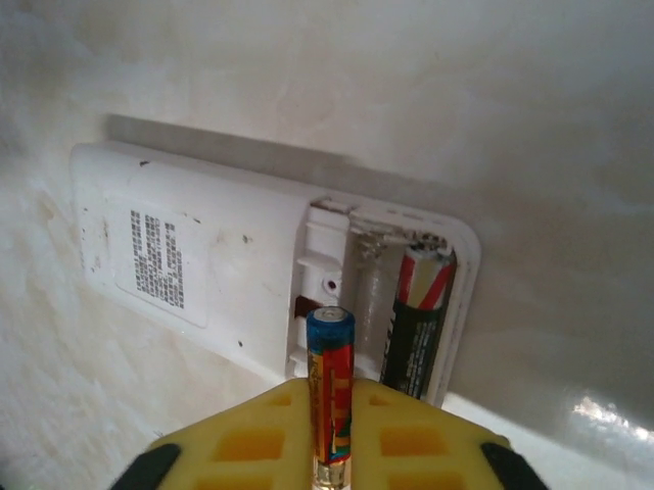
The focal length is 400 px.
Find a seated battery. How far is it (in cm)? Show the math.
Location: (419, 327)
Endpoints: (393, 313), (444, 325)
Size in the image = √((444 - 393)² + (325 - 313)²) = 52 px
Real size ≈ 1.1 cm
Depth = focal length × real size / size in the image = 400 × 1.1 / 52 = 8.5 cm
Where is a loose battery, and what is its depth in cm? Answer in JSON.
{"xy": [331, 378], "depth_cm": 8.3}
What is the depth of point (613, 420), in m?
0.081
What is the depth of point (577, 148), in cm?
7.2
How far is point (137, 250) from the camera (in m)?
0.118
